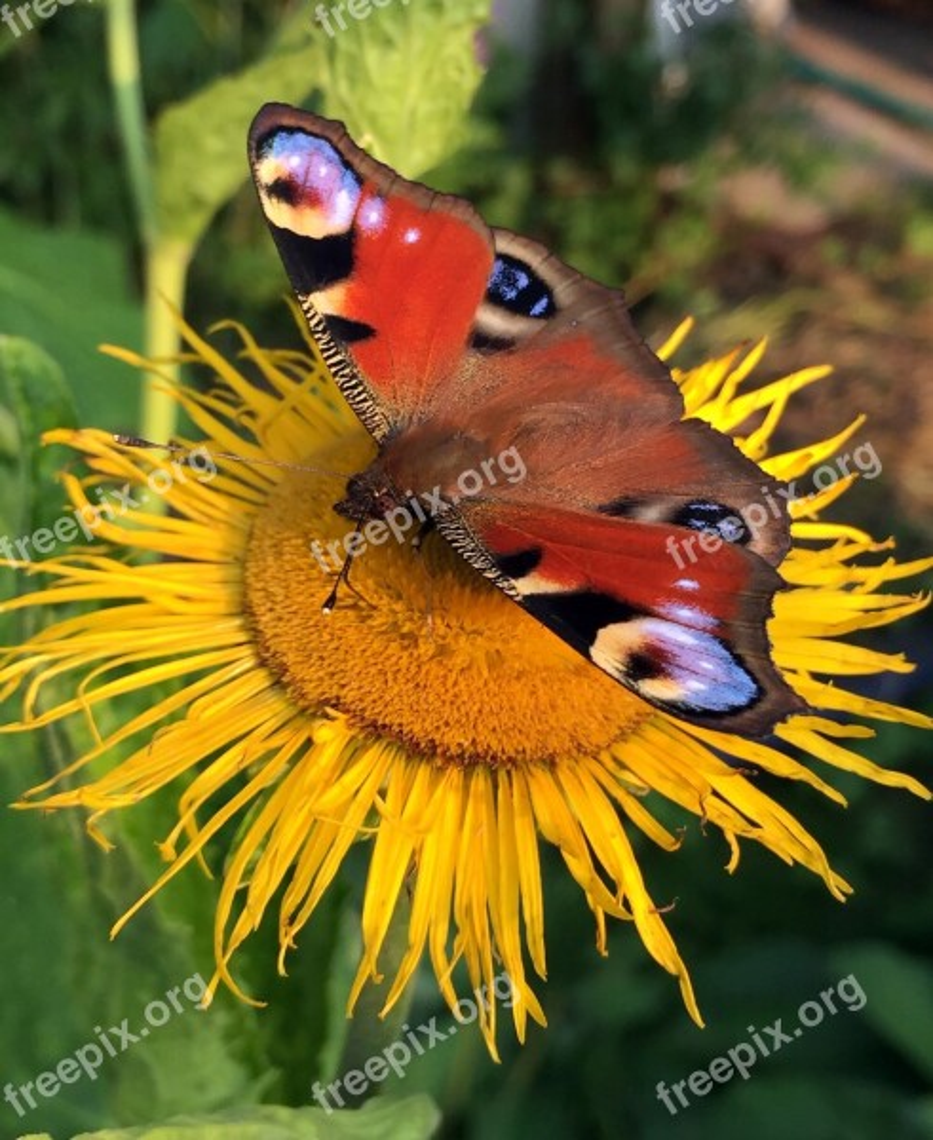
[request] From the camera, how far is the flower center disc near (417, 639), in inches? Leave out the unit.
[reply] 6.8
